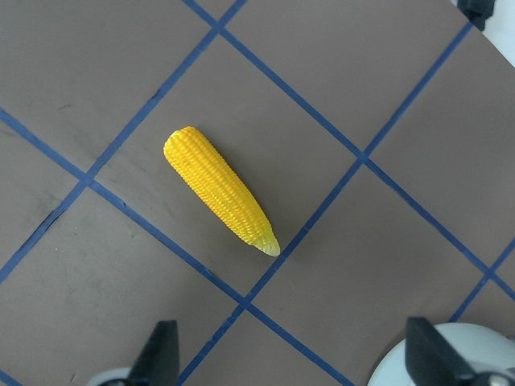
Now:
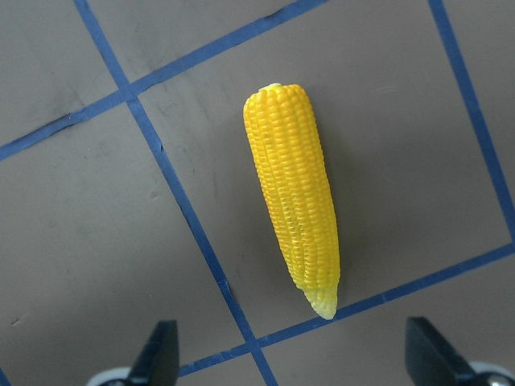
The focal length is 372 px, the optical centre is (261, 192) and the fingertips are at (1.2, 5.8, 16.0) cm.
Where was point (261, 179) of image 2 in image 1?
[195, 189]
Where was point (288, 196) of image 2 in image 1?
[214, 189]
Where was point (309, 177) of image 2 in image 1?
[220, 173]
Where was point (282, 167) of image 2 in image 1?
[202, 174]
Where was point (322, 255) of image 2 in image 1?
[251, 214]
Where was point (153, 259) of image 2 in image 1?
[151, 279]
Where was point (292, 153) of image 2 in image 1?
[203, 163]
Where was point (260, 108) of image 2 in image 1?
[173, 147]
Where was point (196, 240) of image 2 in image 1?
[174, 251]
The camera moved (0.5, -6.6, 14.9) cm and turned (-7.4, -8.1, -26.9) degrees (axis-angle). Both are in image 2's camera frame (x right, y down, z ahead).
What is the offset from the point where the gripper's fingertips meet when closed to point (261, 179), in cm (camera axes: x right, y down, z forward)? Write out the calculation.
In image 1: (195, 189)
Lens distortion: small
Without the rotation = (195, 189) rotated by (7.4, 8.1, 26.9) degrees = (265, 125)
Shift in y = 125 - 179 = -54 px
Pixels from centre = 125 - 192 = -67 px
Depth = (focal length * move down - pixels from centre * move ahead) / shift = (372 * (-6.6) - (-67) * 14.9) / (-54) = (-2455.2 - (-998.3)) / (-54) = -1456.9 / (-54) = 27.0 cm
Right of the camera = (x - centre x) * depth / focal length = (261 - 261) * 27.0 / 372 = 0.0 cm
Down from the camera = (y - centre y) * depth / focal length = (179 - 192) * 27.0 / 372 = -0.9 cm
From the fingertips = (right, down, depth) - fingertips = (0.0, -0.9, 27.0) - (1.2, 5.8, 16.0) = (-1.2, -6.7, 11.0) cm
Between the fingers? no
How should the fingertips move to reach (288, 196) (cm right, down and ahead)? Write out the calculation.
In image 1: (214, 189)
Lens distortion: small
Without the rotation = (214, 189) rotated by (7.4, 8.1, 26.9) degrees = (282, 134)
Shift in y = 134 - 196 = -62 px
Pixels from centre = 134 - 192 = -58 px
Depth = (focal length * move down - pixels from centre * move ahead) / shift = (372 * (-6.6) - (-58) * 14.9) / (-62) = (-2455.2 - (-864.2)) / (-62) = -1591 / (-62) = 25.7 cm
Right of the camera = (x - centre x) * depth / focal length = (288 - 261) * 25.7 / 372 = 1.9 cm
Down from the camera = (y - centre y) * depth / focal length = (196 - 192) * 25.7 / 372 = 0.3 cm
From the fingertips = (right, down, depth) - fingertips = (1.9, 0.3, 25.7) - (1.2, 5.8, 16.0) = (0.7, -5.5, 9.7) cm
Between the fingers? no
